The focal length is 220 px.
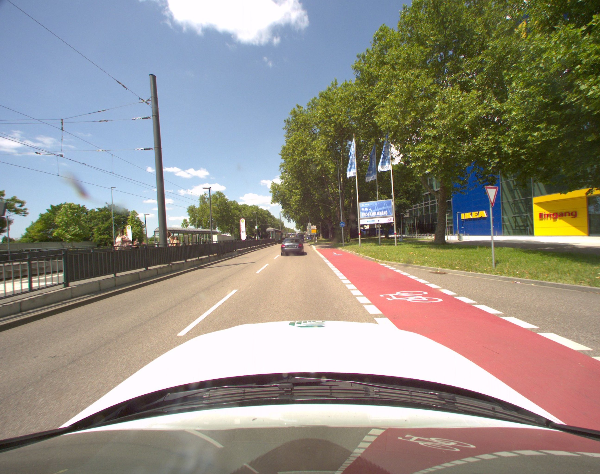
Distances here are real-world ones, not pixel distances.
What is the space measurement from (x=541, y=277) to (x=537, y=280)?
0.38 meters

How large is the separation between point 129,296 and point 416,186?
4799 cm

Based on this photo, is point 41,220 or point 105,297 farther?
point 41,220

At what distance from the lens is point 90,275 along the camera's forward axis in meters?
6.27

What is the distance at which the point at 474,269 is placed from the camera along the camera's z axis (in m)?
8.08

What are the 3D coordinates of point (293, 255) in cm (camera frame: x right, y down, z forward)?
(-84, 149, 1750)

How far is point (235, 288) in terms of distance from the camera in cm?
655

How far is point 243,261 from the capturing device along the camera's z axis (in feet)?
47.7

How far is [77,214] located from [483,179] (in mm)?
52554

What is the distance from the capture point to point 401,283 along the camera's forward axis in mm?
6838

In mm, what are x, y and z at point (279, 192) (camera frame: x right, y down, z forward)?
(-5613, -9713, 51064)

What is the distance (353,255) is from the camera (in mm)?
16133

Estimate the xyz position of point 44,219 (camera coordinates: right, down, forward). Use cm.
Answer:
(-8023, -476, 6940)

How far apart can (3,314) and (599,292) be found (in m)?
12.9

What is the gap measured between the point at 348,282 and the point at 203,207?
7391 centimetres

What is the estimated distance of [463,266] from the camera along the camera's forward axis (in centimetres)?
862

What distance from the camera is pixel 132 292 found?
254 inches

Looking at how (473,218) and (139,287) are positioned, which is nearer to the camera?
(139,287)

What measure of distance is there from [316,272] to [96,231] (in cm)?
8891

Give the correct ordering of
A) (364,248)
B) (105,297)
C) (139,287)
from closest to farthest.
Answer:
(105,297), (139,287), (364,248)

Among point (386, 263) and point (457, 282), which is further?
point (386, 263)

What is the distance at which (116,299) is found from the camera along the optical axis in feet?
18.9

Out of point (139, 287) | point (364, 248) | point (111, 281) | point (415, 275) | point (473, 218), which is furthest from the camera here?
point (473, 218)
